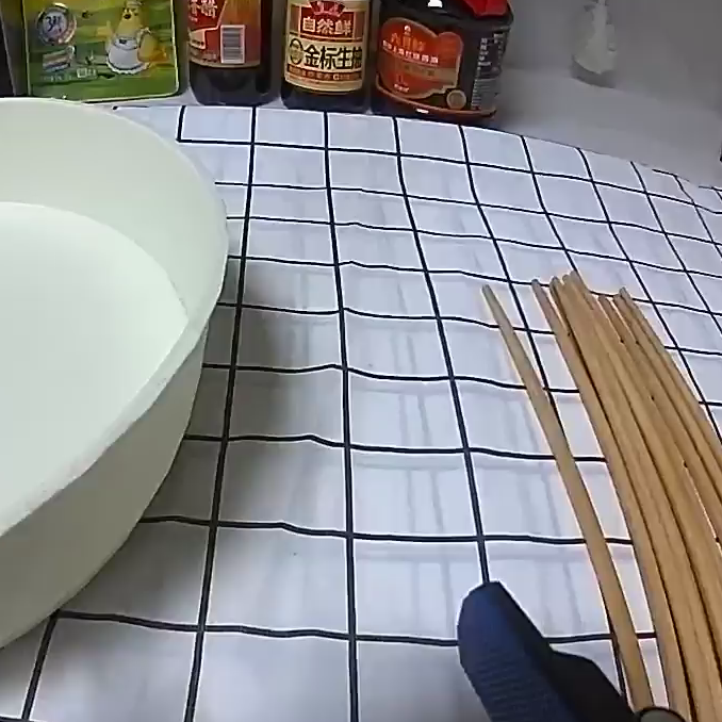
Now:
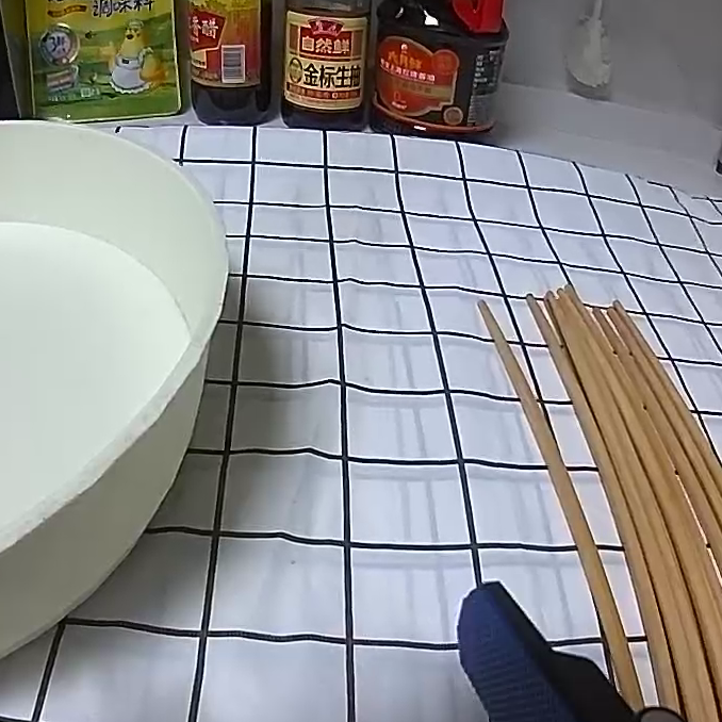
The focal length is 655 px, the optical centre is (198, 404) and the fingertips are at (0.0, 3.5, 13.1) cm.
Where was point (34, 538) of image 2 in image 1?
[24, 528]
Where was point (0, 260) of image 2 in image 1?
out of view
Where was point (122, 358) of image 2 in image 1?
[117, 342]
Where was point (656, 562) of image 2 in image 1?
[665, 556]
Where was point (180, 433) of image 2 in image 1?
[177, 419]
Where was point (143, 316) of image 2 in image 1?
[139, 300]
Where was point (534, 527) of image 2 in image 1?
[541, 519]
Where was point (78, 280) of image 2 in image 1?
[72, 262]
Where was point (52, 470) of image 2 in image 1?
[43, 458]
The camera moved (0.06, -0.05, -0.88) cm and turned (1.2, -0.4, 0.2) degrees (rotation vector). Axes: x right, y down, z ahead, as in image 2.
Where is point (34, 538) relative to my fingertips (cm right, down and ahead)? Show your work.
Match in image 1: (24, 528)
Lens distortion: small
Without the rotation = (24, 528) rotated by (-1.2, 0.4, -0.2) degrees = (29, 543)
Shift in x = 29 - 34 = -5 px, too small to triangulate
Estimated depth ~ 14.0 cm
Right of the camera ~ -3.6 cm
Down from the camera ~ 3.0 cm
Offset = (right, down, depth) - fingertips = (-3.6, 3.0, 14.0) - (0.0, 3.5, 13.1) = (-3.6, -0.5, 0.9) cm
Would closing now pinch that exact spot? maybe
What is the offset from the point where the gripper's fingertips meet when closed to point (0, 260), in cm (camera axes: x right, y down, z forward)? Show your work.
Match in image 1: out of view, so can't triangulate
Estimated depth ~ 31.5 cm
Right of the camera ~ -10.0 cm
Down from the camera ~ -7.3 cm
Offset = (right, down, depth) - fingertips = (-10.0, -7.3, 31.5) - (0.0, 3.5, 13.1) = (-10.0, -10.8, 18.4) cm
Would closing now pinch that exact spot? no
